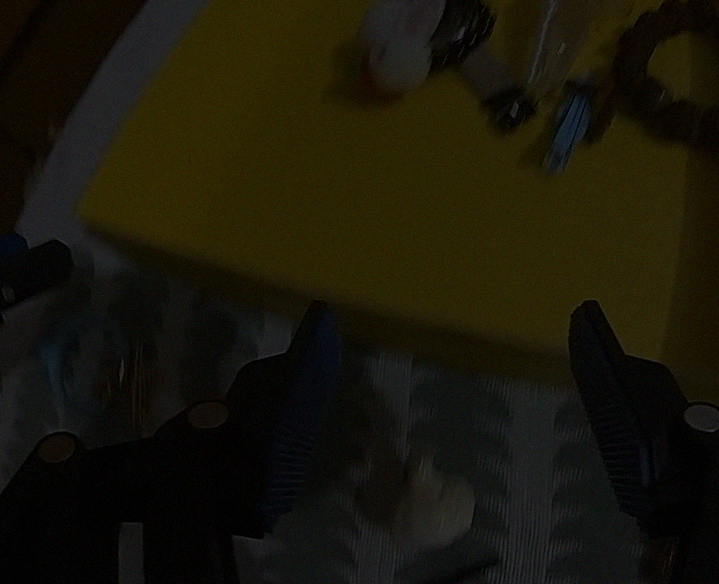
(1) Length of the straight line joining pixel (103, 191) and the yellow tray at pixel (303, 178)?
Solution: approximately 0.111 m
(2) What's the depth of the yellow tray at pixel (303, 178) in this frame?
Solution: approximately 0.278 m
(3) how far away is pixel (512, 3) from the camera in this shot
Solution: approximately 0.279 m
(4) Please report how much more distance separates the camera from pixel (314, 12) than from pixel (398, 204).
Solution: approximately 0.080 m
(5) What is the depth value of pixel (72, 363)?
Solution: approximately 0.300 m
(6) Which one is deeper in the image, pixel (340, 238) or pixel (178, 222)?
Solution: pixel (178, 222)
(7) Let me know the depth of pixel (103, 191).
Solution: approximately 0.265 m
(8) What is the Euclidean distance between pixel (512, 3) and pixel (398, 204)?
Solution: approximately 0.149 m
